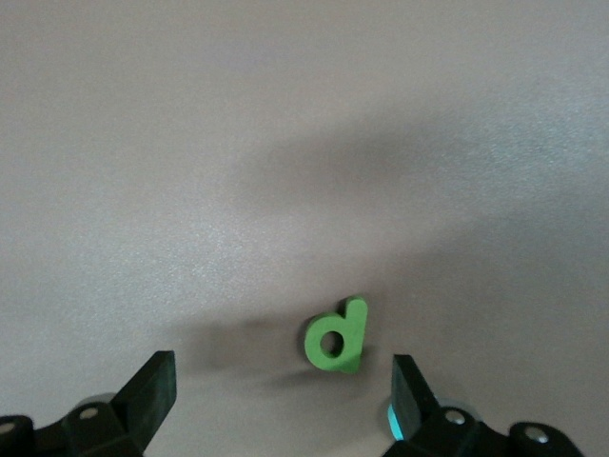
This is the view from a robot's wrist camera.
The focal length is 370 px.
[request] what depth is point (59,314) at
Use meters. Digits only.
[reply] 0.168
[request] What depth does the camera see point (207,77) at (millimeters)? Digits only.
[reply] 161
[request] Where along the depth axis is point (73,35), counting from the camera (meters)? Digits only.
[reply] 0.162
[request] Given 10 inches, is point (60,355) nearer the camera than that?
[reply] Yep
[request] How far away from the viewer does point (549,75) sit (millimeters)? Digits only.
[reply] 155
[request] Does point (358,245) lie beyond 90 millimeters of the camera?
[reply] Yep
